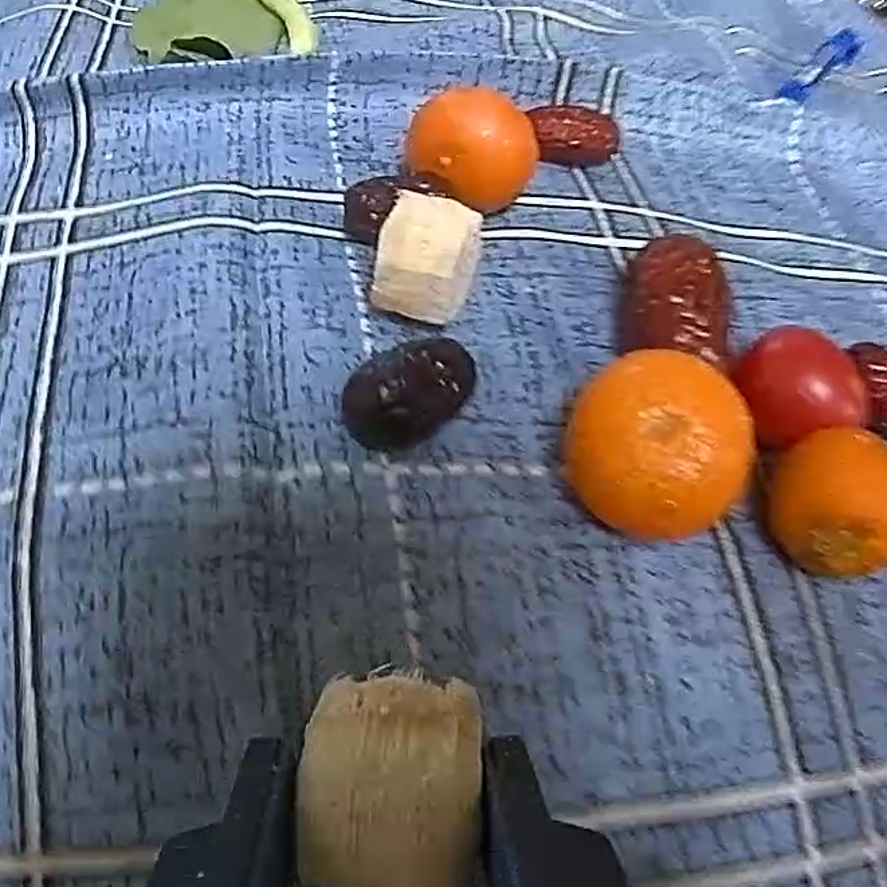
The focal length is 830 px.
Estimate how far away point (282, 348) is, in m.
0.171
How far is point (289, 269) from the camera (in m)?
0.183
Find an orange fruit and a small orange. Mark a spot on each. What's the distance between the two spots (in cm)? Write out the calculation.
Orange fruit: pixel (662, 438), depth ≈ 14.1 cm
Small orange: pixel (468, 134), depth ≈ 17.8 cm
Offset across the image ≈ 8.4 cm
Depth offset = 17.8 − 14.1 = 3.7 cm
Total distance = √(offset across the image² + depth offset²) = √(8.4² + 3.7²) = 9.2 cm
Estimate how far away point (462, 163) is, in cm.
18.2
